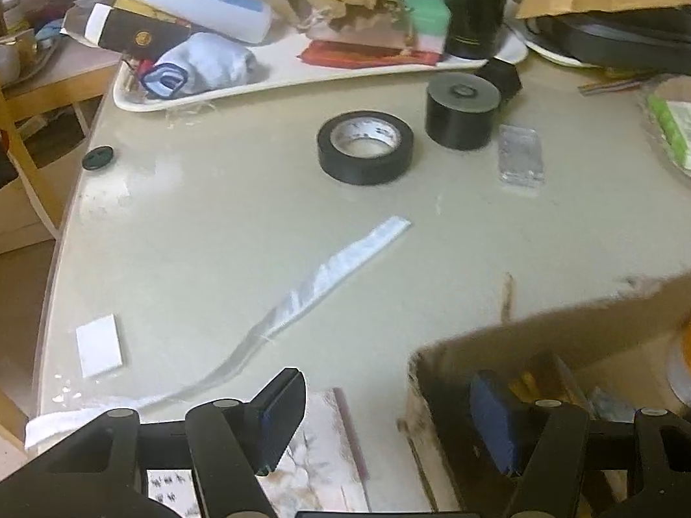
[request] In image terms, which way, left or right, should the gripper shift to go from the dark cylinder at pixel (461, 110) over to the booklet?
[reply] left
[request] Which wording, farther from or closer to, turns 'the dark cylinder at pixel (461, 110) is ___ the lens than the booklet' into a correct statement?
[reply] farther from
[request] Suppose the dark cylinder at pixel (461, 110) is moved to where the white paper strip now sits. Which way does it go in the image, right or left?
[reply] left
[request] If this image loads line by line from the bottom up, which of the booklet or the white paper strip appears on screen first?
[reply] the booklet
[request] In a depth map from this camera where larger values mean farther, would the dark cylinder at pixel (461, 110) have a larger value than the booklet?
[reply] yes
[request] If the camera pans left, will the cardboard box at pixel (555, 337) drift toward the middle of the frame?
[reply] no
